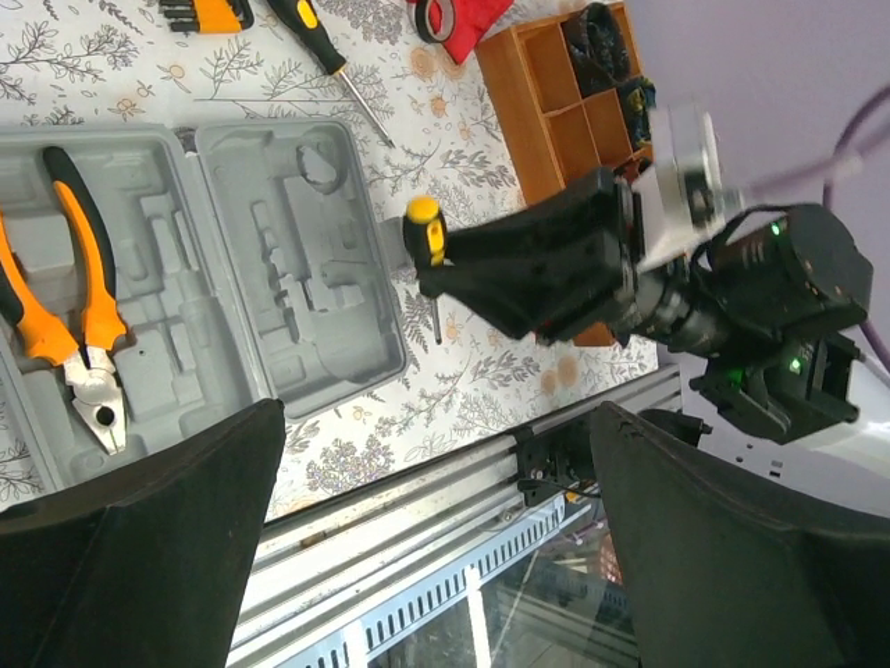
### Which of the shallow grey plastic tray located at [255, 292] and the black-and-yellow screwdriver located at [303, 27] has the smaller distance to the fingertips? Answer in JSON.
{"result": "shallow grey plastic tray"}

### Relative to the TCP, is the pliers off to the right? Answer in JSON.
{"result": false}

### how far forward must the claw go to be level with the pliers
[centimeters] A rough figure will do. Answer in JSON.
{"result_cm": 9}

